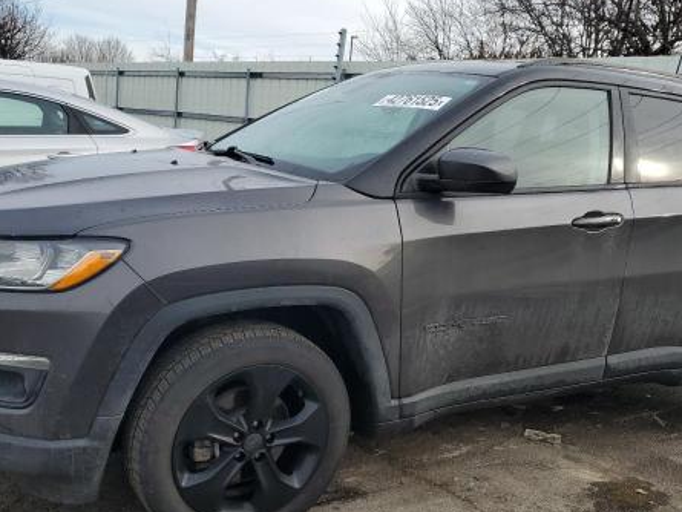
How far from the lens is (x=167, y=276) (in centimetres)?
240

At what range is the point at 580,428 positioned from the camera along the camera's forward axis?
4.03 metres

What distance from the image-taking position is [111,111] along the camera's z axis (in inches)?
290

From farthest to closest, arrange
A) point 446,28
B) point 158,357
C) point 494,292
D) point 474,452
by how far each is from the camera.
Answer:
point 446,28 → point 474,452 → point 494,292 → point 158,357

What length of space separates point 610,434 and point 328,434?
188cm

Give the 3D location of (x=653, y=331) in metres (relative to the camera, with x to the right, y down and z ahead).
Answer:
(1.39, 0.34, 3.53)

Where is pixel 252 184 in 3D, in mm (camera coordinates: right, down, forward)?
(-297, -237, 2725)

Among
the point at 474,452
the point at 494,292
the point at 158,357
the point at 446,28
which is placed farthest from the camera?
the point at 446,28

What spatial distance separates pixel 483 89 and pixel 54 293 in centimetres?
177

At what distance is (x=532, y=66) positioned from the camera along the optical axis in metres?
3.31

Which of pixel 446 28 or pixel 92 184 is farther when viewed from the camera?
pixel 446 28

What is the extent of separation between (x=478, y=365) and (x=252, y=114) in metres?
12.6

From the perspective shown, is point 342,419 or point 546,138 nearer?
point 342,419

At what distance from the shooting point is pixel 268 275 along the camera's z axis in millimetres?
2550

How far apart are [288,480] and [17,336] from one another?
1.00 meters

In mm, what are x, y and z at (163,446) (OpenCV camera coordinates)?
(-543, 584, 2454)

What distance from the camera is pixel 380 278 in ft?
9.00

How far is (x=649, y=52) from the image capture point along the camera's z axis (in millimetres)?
19878

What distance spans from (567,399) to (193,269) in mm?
2738

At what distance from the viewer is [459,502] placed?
310 cm

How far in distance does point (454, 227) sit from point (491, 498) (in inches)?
43.8

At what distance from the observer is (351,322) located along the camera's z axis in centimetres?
272
